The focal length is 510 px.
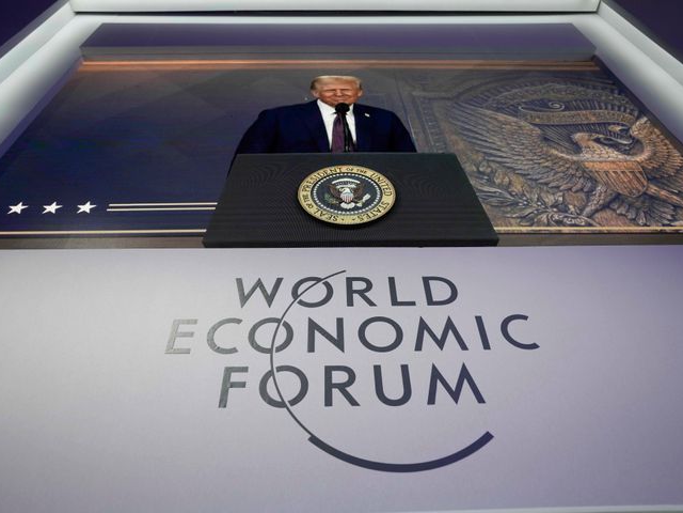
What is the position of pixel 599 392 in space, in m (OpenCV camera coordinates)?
(0.95, 0.50, 1.91)

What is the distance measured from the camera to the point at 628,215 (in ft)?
9.06

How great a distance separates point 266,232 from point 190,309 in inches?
18.5

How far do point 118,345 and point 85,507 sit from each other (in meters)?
0.62

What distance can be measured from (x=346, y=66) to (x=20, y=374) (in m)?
3.22

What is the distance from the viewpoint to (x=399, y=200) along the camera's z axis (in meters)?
2.41

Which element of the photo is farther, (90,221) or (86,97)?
(86,97)

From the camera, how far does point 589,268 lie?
240 cm

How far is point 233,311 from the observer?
6.99 feet

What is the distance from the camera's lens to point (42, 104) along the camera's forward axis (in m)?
3.58

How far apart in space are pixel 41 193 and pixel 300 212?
5.18 feet

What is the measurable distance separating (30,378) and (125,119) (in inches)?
84.8

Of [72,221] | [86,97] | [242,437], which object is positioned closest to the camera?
[242,437]

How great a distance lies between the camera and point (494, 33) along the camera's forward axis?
15.3 feet

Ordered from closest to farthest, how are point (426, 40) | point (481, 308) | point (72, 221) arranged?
1. point (481, 308)
2. point (72, 221)
3. point (426, 40)

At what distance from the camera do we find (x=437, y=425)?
5.90 feet

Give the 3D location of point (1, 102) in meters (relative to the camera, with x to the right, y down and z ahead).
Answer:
(-2.34, -1.06, 3.42)

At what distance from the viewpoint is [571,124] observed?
3.52 m

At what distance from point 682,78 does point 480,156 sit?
1.90 meters

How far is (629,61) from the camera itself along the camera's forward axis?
4228 millimetres

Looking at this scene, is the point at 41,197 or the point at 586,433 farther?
the point at 41,197

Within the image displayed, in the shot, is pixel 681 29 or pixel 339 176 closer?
pixel 339 176

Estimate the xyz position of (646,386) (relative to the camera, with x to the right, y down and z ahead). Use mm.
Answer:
(1140, 486, 1933)
